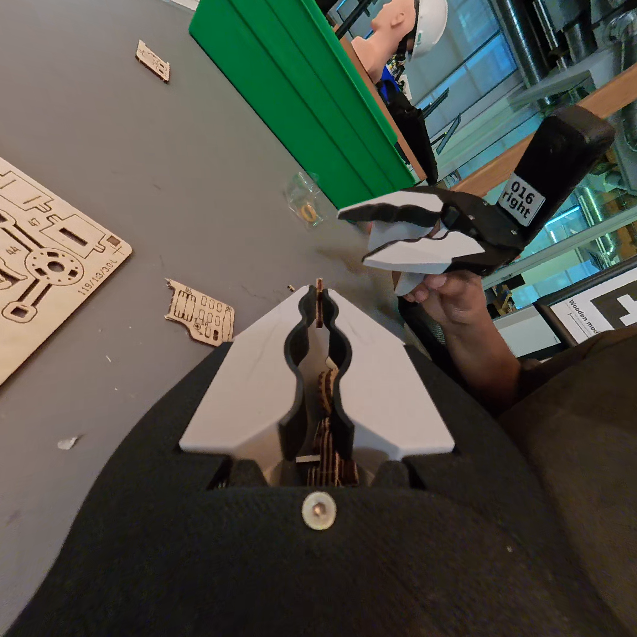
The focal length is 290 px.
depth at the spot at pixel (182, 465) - 0.062 metres
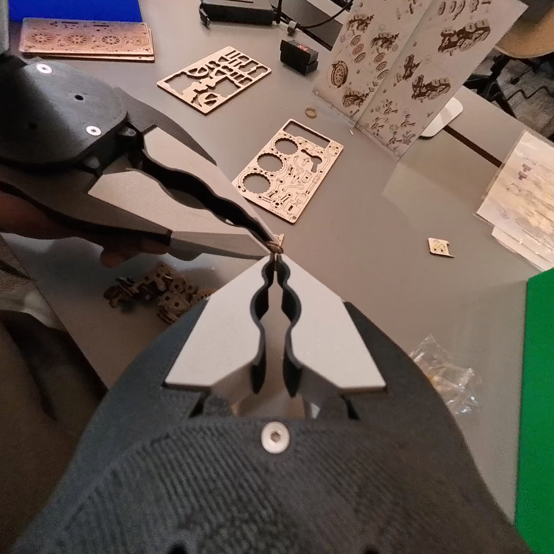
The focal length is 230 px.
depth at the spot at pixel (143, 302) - 0.210 metres
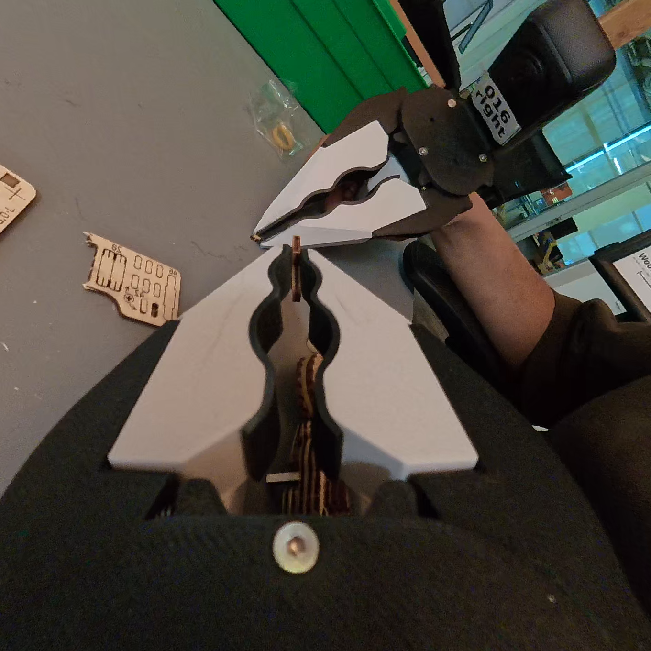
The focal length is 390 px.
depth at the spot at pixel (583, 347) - 0.326 metres
